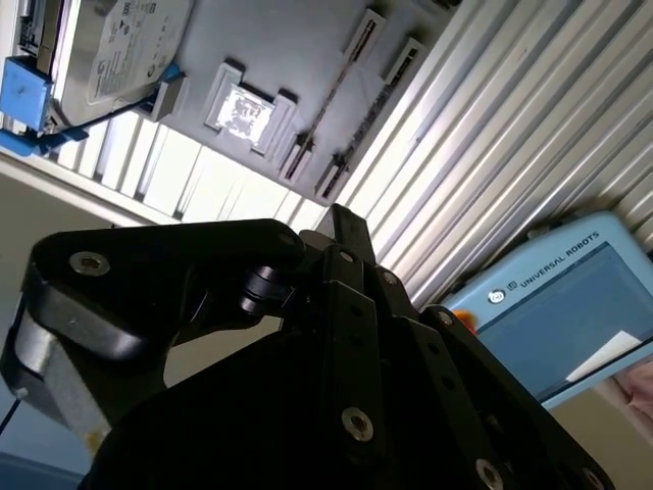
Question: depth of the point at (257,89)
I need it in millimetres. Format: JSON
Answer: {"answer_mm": 323}

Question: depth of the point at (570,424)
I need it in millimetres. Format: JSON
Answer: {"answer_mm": 564}

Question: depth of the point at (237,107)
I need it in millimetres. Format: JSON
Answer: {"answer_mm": 322}

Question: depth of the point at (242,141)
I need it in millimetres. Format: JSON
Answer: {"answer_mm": 342}

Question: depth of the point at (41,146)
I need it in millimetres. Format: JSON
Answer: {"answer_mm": 202}

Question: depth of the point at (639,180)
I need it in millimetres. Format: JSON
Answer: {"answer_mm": 368}

